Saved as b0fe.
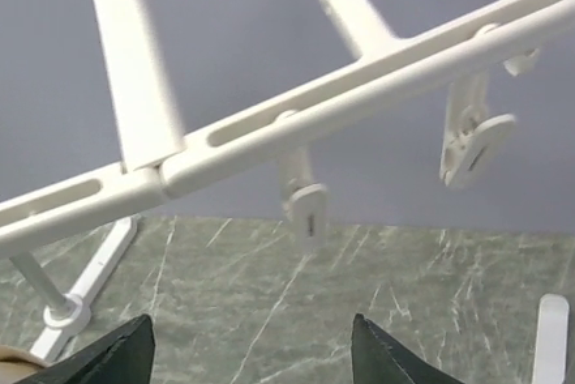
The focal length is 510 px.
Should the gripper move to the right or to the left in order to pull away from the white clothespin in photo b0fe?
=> left
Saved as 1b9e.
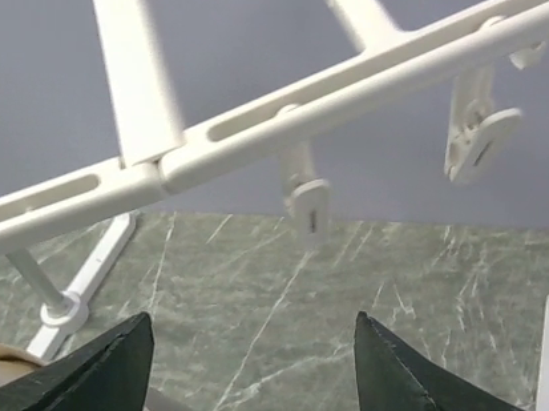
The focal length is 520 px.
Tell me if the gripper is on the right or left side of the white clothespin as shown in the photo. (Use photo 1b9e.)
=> left
